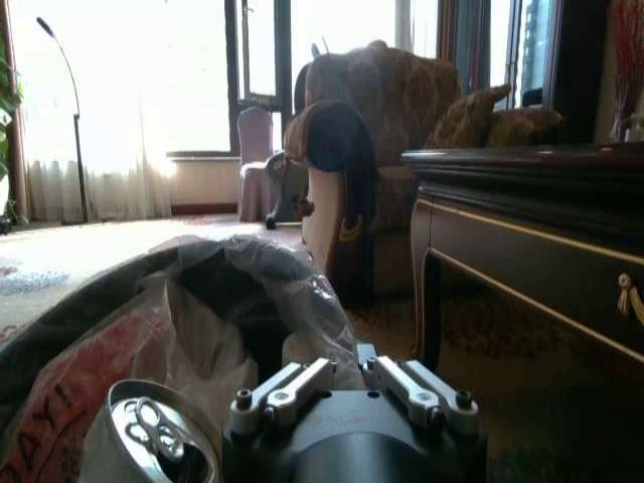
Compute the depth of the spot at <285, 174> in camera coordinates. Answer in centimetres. 302.5 centimetres.
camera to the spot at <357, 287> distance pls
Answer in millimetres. 1416 millimetres.
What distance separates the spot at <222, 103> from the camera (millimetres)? 3746 millimetres.
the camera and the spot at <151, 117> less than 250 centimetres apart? No.
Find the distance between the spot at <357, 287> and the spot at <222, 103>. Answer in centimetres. 300.7 centimetres.
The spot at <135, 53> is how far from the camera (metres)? 3.303 metres.
